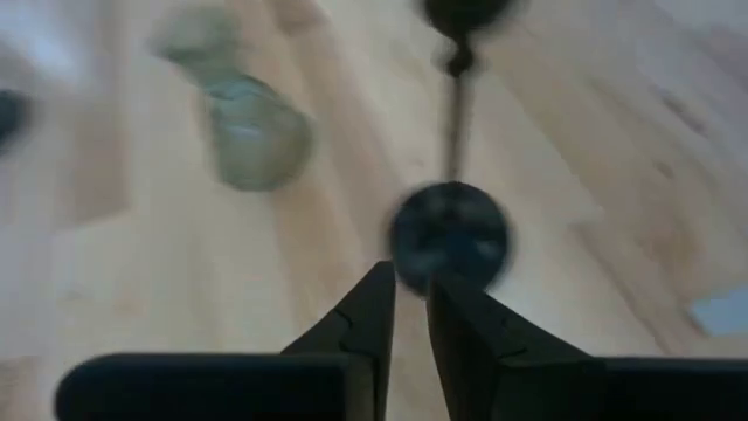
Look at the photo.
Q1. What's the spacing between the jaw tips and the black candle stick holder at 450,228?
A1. The black candle stick holder at 450,228 lies roughly 91 mm from the fingertips.

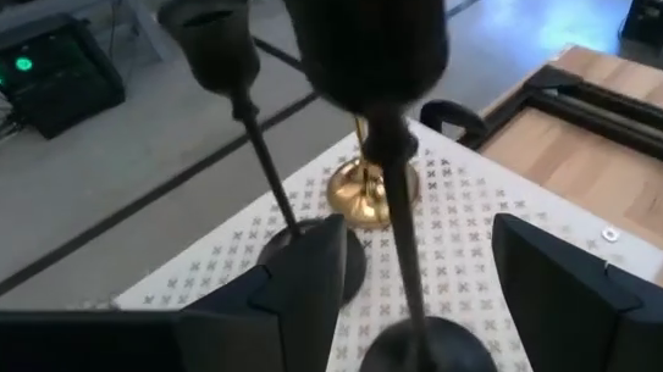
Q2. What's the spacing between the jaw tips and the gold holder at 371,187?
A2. The gold holder at 371,187 lies roughly 168 mm from the fingertips.

